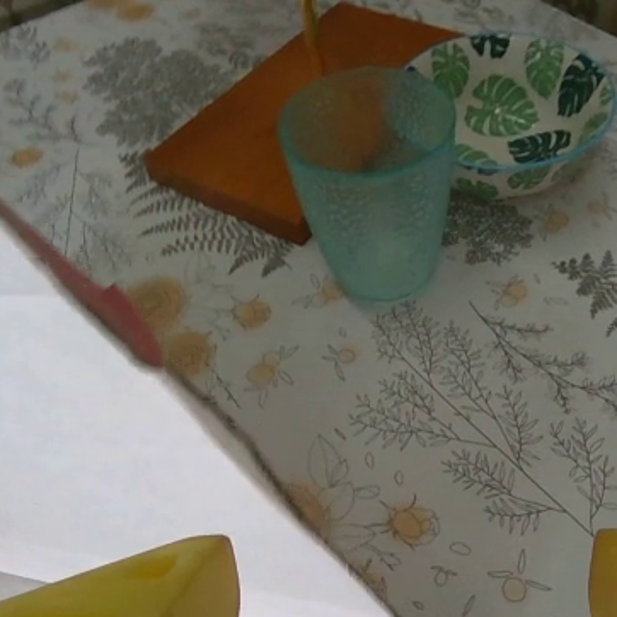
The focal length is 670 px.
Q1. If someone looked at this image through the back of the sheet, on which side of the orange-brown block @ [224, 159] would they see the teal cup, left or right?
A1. left

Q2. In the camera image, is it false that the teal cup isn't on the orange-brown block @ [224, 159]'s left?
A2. no

